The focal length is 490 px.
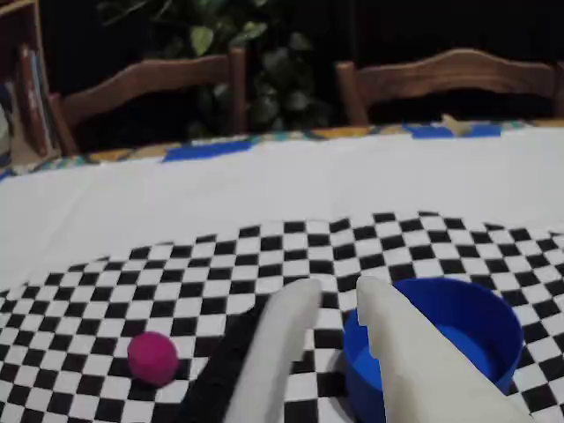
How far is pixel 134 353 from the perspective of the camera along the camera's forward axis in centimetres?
26.0

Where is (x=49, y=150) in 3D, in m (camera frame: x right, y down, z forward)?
(-0.736, -0.159, 1.133)

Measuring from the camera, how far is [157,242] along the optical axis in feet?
1.38

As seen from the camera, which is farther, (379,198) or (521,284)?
(379,198)

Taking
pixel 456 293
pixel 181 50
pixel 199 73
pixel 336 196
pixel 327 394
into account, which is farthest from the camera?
pixel 181 50

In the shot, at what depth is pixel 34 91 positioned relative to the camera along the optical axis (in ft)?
3.41

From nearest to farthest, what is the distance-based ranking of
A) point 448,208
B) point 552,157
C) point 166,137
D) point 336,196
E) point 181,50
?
point 448,208 < point 336,196 < point 552,157 < point 181,50 < point 166,137

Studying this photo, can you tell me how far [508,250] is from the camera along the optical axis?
1.224 feet

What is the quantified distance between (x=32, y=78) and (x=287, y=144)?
87.4 cm

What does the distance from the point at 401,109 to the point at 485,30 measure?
0.31 metres

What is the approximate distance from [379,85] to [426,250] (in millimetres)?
369

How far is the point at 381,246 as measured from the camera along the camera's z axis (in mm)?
391

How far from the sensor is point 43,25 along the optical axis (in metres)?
0.99

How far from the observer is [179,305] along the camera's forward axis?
340mm

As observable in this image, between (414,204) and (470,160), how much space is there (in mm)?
128

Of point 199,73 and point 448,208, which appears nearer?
point 448,208

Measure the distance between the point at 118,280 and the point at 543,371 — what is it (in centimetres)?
33.0

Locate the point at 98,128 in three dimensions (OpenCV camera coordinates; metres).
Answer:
(-0.522, -0.190, 1.035)

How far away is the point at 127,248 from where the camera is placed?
415 mm

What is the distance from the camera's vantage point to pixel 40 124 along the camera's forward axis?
1085mm

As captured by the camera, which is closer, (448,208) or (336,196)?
(448,208)

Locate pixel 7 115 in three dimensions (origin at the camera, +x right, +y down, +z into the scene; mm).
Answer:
(-948, -282, 1156)

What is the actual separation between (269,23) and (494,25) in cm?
53.8
